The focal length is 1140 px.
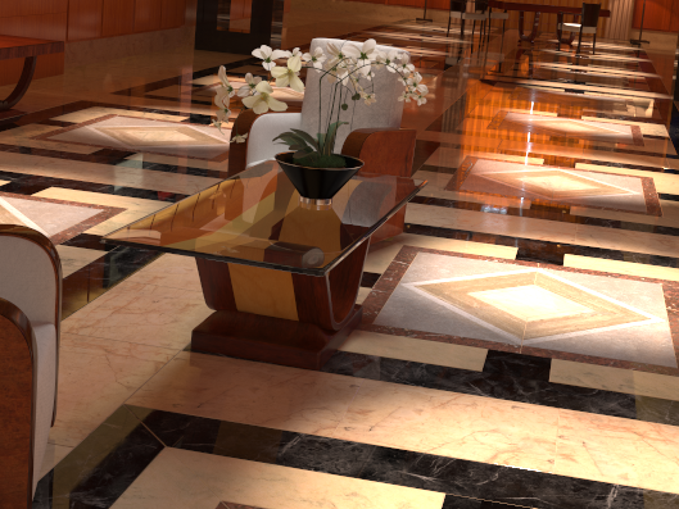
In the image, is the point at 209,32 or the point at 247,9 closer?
the point at 209,32

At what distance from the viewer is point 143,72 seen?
11.5 metres

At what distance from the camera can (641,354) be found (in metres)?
4.38

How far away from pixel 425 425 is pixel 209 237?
2.93 ft

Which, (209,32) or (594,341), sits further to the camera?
(209,32)

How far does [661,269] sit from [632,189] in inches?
81.8

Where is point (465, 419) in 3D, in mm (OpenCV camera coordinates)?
(399, 518, 3659)

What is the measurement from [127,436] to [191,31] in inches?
468

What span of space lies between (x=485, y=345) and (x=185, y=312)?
116 cm

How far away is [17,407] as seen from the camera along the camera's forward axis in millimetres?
2604

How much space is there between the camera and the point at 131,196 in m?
6.24

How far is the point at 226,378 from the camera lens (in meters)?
3.84

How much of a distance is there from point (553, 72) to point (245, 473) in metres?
12.9

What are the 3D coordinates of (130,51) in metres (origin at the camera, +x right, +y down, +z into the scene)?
(-2.37, -2.30, 12.85)

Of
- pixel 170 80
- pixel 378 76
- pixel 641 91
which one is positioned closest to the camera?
pixel 378 76

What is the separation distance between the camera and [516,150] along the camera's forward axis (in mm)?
8732

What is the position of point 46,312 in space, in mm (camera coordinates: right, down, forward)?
(-798, 153, 3191)

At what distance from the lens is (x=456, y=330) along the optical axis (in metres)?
4.49

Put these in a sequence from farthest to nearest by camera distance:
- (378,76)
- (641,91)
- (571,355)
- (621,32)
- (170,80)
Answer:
(621,32) > (641,91) > (170,80) > (378,76) > (571,355)

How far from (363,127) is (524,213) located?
4.63ft

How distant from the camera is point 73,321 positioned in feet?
14.0

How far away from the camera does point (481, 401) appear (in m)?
3.81
